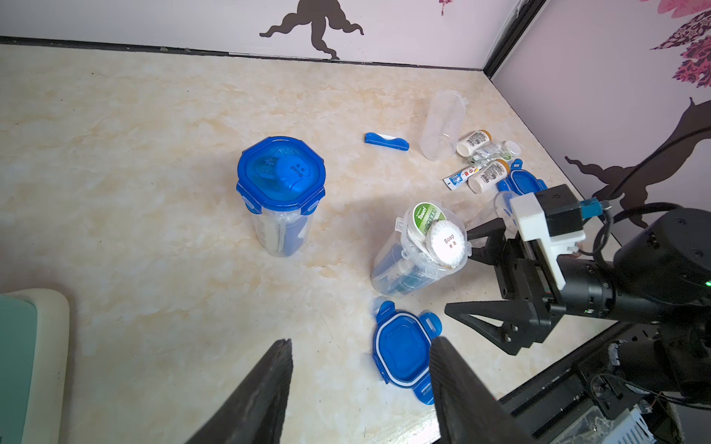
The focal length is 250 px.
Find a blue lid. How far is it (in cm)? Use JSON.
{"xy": [280, 167], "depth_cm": 25.1}
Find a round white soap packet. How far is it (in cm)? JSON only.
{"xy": [445, 241], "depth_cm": 25.8}
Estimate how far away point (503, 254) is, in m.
0.325
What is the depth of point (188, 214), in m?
0.349
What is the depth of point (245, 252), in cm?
34.6
